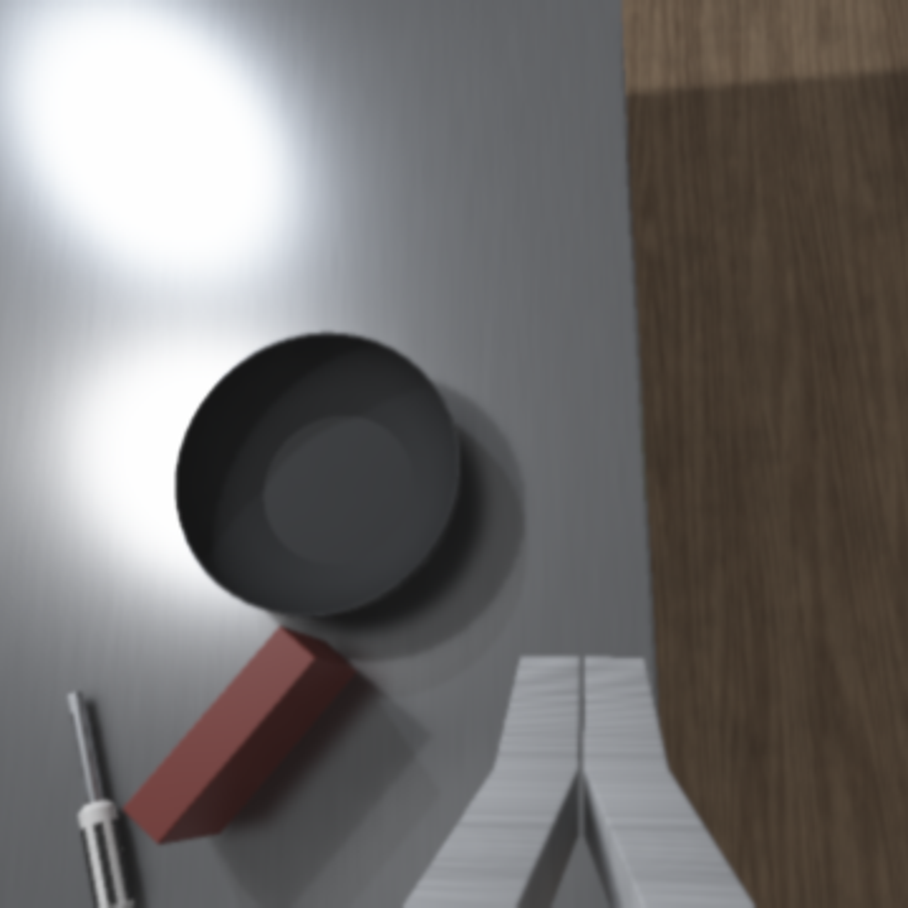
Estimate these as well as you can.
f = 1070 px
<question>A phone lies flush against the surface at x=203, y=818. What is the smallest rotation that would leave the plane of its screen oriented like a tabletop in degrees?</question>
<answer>about 90 deg</answer>
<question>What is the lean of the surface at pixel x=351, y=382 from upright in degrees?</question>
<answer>about 53 deg</answer>
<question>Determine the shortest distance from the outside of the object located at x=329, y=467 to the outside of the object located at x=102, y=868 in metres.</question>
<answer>about 0.095 metres</answer>
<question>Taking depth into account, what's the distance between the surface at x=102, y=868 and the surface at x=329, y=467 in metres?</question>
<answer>about 0.222 metres</answer>
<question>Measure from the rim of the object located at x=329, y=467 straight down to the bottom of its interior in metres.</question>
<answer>about 0.040 metres</answer>
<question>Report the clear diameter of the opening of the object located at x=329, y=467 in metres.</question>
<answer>about 0.143 metres</answer>
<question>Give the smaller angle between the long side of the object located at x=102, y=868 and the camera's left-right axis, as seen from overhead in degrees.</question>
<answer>about 73 deg</answer>
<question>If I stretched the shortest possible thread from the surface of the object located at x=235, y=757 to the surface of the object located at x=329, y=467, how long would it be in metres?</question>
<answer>about 0.007 metres</answer>
